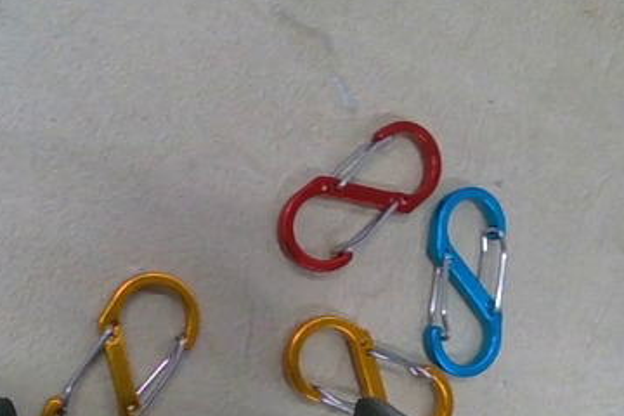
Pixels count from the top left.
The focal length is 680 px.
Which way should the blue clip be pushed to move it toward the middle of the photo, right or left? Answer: left
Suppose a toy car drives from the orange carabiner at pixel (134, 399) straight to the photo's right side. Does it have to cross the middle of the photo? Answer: yes
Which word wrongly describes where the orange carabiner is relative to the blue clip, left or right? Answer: right
